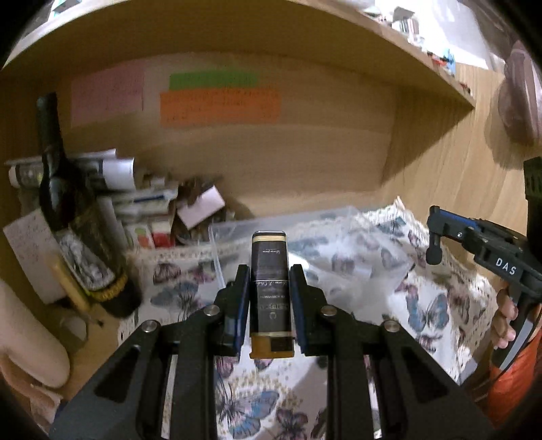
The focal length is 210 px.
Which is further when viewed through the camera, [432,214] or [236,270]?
[236,270]

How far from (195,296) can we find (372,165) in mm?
488

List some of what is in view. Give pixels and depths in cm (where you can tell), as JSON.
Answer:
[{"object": "dark wine bottle", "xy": [78, 237]}, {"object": "dark rectangular lighter", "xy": [270, 290], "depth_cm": 11.0}, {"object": "butterfly tablecloth", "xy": [437, 314], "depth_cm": 23.3}]

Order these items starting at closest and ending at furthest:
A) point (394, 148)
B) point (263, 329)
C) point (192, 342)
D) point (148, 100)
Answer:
1. point (192, 342)
2. point (263, 329)
3. point (148, 100)
4. point (394, 148)

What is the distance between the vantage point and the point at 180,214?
0.973 feet

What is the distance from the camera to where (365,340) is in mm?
62

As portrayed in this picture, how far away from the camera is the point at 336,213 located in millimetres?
362

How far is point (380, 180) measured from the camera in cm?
51.4

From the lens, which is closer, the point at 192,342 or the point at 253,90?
the point at 192,342

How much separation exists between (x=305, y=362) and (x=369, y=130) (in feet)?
1.556

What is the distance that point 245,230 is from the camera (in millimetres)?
317

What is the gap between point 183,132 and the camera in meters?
0.301

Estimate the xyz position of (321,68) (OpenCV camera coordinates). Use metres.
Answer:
(0.094, -0.280, 0.307)

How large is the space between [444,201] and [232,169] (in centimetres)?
45.1

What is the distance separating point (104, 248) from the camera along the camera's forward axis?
176 mm

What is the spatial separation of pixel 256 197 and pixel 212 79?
0.794 feet

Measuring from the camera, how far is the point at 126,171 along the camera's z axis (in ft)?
0.636

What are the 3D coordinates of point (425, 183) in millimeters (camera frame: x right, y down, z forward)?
(354, -82, 377)
